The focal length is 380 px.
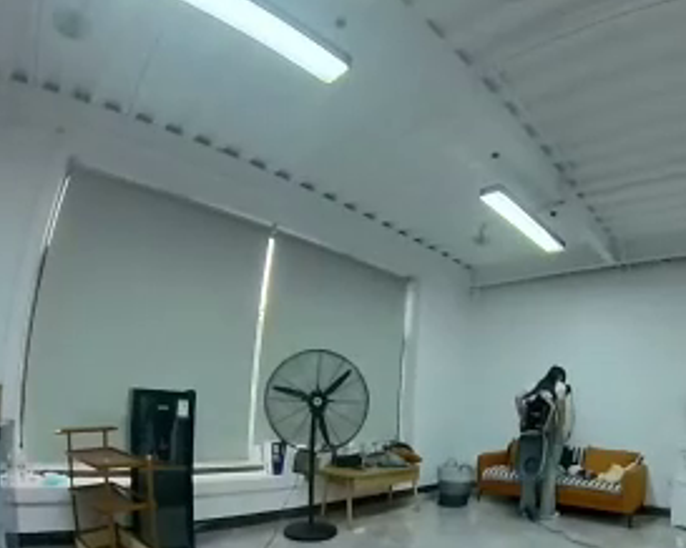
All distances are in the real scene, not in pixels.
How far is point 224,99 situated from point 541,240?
263.1 cm

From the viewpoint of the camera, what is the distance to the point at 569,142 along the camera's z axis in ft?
7.70

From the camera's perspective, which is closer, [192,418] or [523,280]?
[192,418]

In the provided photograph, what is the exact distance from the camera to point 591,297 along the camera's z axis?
3.58 metres

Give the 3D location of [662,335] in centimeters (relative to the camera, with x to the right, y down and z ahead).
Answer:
(307.9, 44.6, 282.0)

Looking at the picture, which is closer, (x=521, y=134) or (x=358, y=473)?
(x=521, y=134)

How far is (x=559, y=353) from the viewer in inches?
144.41

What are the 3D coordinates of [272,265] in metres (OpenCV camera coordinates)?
(-0.646, -0.087, 3.667)

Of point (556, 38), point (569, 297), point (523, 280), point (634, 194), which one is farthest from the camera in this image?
point (523, 280)

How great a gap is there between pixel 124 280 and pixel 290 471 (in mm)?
2043

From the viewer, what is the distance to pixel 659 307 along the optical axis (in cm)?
293.0

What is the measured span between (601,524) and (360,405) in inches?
95.84

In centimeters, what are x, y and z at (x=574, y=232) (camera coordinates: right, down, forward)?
(230.3, -53.7, 346.3)

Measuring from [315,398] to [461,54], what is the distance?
7.990 ft

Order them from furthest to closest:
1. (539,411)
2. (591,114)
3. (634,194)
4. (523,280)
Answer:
(523,280) > (539,411) > (634,194) > (591,114)

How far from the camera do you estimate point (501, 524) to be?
2565 millimetres

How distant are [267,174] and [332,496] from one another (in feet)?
9.59

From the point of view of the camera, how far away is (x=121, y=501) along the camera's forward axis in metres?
1.77

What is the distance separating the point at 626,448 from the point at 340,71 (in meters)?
3.90

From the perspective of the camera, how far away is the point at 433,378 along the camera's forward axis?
4.23 meters

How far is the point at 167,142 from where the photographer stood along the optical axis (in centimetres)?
303.3

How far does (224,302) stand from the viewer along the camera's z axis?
3.33 meters

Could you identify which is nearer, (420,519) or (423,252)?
(420,519)
